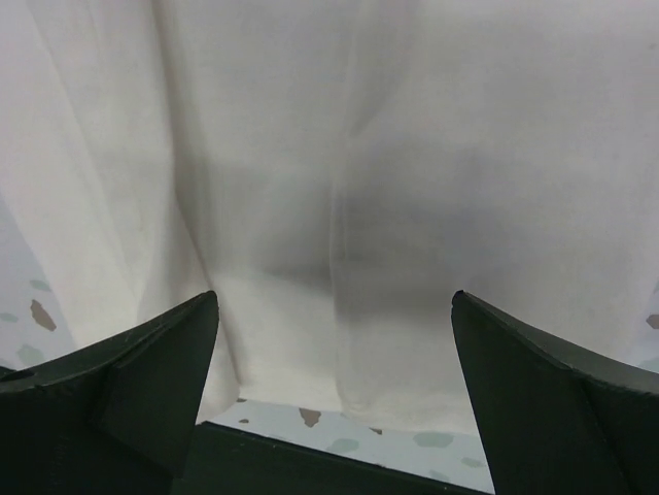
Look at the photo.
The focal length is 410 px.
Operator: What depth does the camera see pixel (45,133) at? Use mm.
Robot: 155
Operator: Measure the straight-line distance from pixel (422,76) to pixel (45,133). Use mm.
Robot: 143
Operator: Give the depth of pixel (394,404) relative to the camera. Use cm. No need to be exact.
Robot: 20
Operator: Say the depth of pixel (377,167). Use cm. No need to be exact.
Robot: 14
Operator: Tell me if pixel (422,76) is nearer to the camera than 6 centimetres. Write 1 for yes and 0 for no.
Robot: 0
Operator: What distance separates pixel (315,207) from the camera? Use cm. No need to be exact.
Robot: 15
